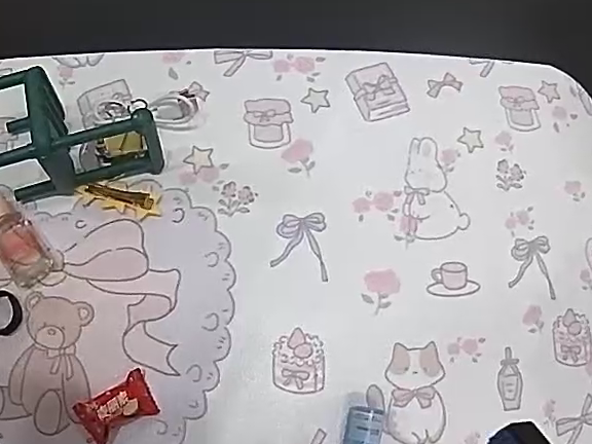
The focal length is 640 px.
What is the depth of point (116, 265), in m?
0.39
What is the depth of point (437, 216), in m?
0.40
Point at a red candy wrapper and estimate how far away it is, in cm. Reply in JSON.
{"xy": [117, 404], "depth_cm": 35.5}
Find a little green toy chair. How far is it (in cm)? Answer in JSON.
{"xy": [56, 142], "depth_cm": 34.7}
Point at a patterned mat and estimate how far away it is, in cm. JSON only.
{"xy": [479, 312], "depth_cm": 38.4}
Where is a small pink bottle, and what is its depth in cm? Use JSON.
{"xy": [17, 233], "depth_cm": 37.9}
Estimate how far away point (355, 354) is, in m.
0.38
